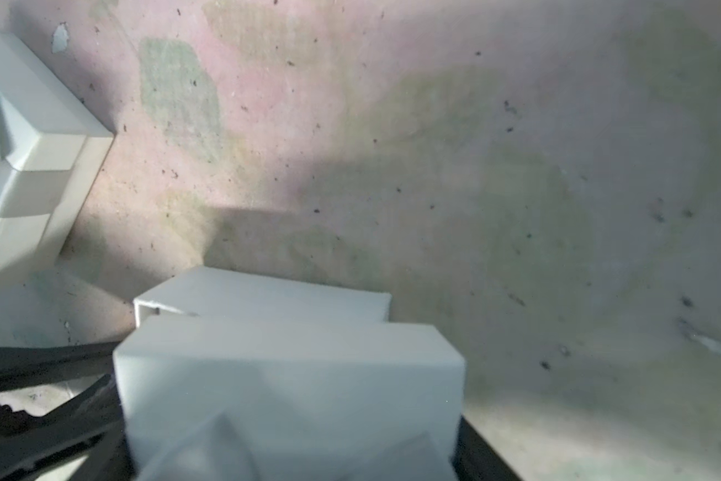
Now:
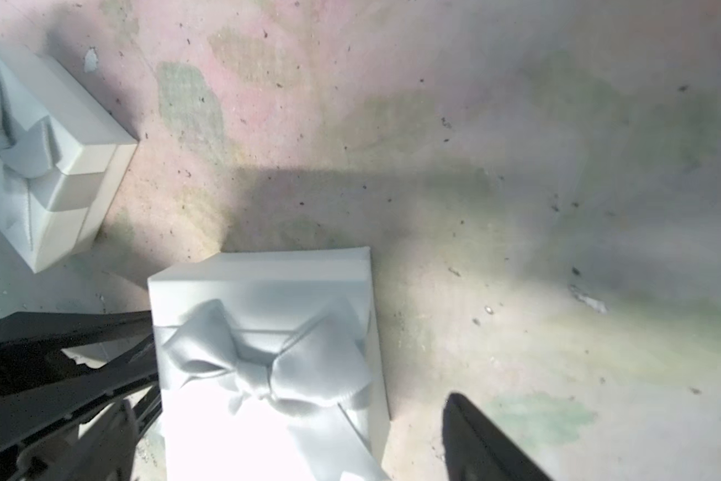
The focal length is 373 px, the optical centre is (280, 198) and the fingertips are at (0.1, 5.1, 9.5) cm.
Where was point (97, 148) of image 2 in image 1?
[60, 139]
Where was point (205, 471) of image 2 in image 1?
out of view
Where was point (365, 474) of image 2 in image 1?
out of view
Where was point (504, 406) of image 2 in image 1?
[582, 477]
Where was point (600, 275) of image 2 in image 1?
out of view
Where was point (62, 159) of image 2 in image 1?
[14, 151]
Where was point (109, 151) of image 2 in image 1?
[76, 144]
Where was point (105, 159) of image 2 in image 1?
[71, 154]
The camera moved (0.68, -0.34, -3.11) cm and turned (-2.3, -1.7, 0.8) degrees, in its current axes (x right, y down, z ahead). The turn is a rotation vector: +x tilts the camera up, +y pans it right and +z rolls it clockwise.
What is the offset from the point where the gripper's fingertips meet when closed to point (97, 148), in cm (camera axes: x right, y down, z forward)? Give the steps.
In image 1: (60, 139)
Lens distortion: small
With the camera's turn undone = (60, 139) rotated by (2.3, 1.7, -0.8) degrees = (72, 128)
Disparity in x = 72 - 97 = -25 px
Pixels from centre = 72 - 280 = -208 px
Depth = (focal length * move right - pixels from centre * move ahead) / disparity = (373 * 0.68 - (-208) * (-3.11)) / (-25) = (253.64 - 646.88) / (-25) = -393.24 / (-25) = 15.7 cm
Right of the camera = (x - centre x) * depth / focal length = (97 - 280) * 15.7 / 373 = -7.7 cm
Down from the camera = (y - centre y) * depth / focal length = (148 - 198) * 15.7 / 373 = -2.1 cm
Offset = (right, down, depth) - fingertips = (-7.7, -2.1, 15.7) - (0.1, 5.1, 9.5) = (-7.8, -7.2, 6.2) cm
Between the fingers? no
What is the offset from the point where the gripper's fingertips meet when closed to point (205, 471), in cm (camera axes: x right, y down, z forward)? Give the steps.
In image 1: out of view, so can't triangulate
Depth: about 12.6 cm
Right of the camera: about -2.5 cm
Down from the camera: about 8.6 cm
Offset = (right, down, depth) - fingertips = (-2.5, 8.6, 12.6) - (0.1, 5.1, 9.5) = (-2.6, 3.5, 3.1) cm
Between the fingers? no
